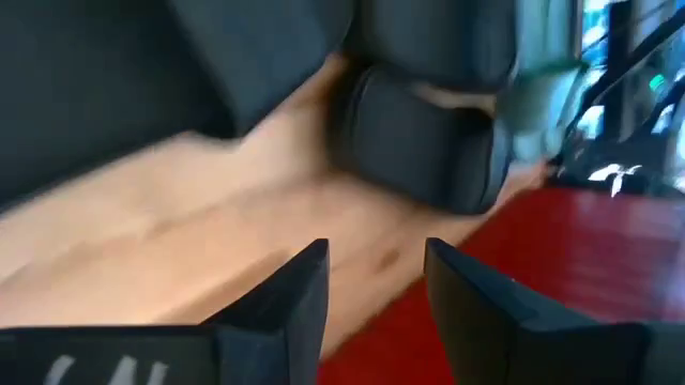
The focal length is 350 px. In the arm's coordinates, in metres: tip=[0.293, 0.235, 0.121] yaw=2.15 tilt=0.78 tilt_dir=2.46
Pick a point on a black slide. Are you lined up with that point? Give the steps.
Black slide: at (429, 150)
Going straight down, the gripper lands at: (211, 201)
Error right in the picture ~ 0.180 m
Error up in the picture ~ 0.029 m
Picture right, in the arm's axes = (cos(yaw), sin(yaw)) = (cos(2.15), sin(2.15)) = (-0.547, 0.837)
Picture up, in the arm's axes = (-sin(yaw), cos(yaw)) = (-0.837, -0.547)
Move = error right * picture right + error up * picture up = 0.180 * (-0.547, 0.837) + 0.029 * (-0.837, -0.547) = (-0.123, 0.135) m
Goal = tip + move = (0.293, 0.235) + (-0.123, 0.135) = (0.170, 0.370) m
Distance to move = sqrt((-0.123)**2 + 0.135**2) = 0.183 m
Lined up (within 0.02 m)? 0.183 >= 0.02, so no
